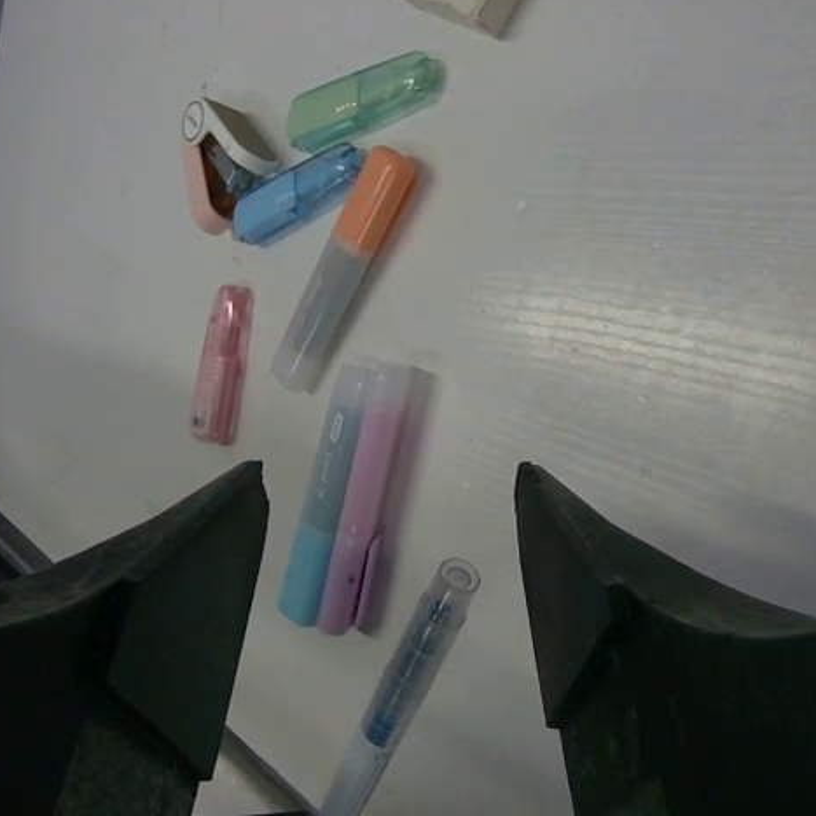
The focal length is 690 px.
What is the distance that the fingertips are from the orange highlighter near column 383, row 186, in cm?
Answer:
17.0
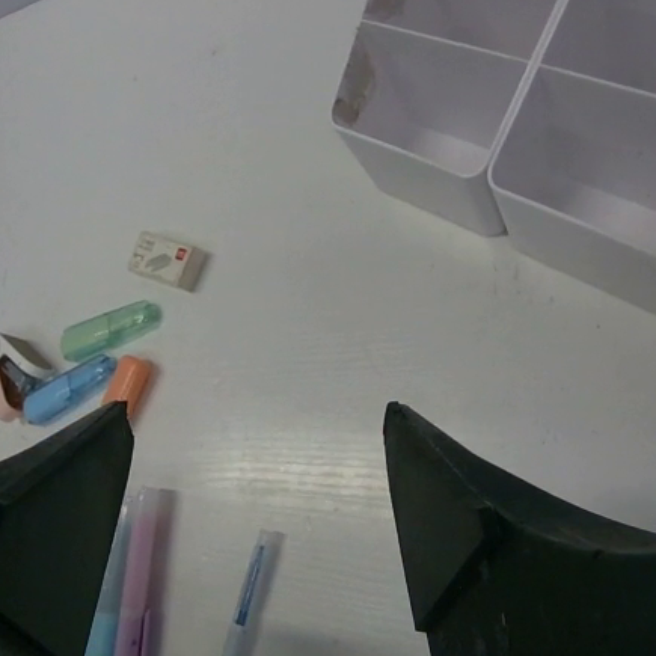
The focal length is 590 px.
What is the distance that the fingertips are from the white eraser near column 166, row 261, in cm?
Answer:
28.4
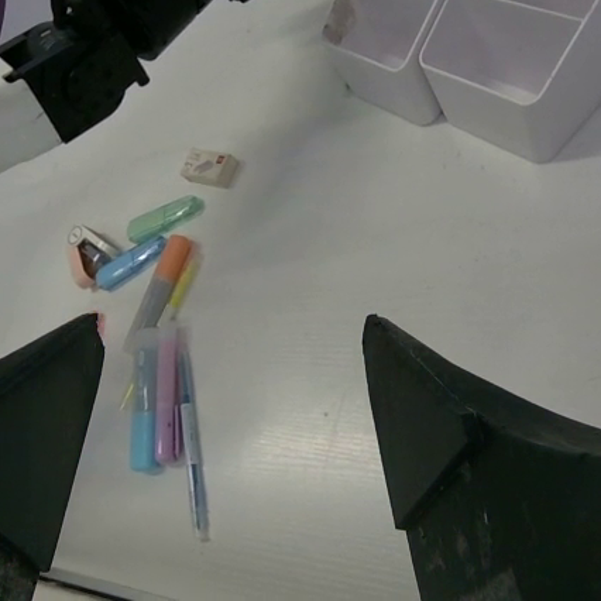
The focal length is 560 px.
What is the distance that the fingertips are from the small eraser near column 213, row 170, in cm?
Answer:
39.1
